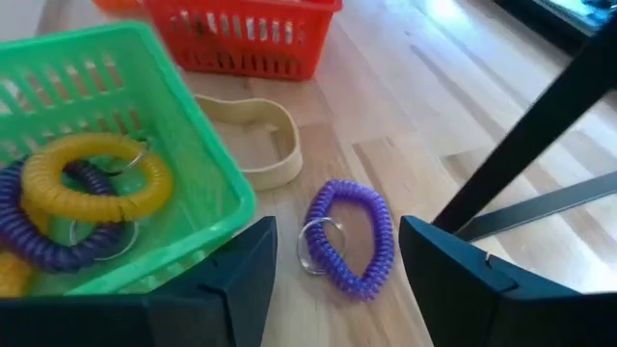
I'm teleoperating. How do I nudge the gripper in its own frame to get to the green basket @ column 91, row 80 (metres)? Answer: It's 0.112 m to the left, 0.046 m up and 0.050 m forward in the gripper's frame.
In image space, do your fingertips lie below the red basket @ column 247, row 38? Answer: Yes.
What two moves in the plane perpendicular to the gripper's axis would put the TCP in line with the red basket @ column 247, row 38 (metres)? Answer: The alignment correction needed for the red basket @ column 247, row 38 in the gripper frame is 0.050 m to the left and 0.066 m up.
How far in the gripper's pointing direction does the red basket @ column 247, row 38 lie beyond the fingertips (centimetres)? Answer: Close to 10.1 cm.
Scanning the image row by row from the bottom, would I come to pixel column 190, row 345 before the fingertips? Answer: Yes.
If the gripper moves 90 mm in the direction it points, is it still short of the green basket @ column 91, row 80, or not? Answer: No.
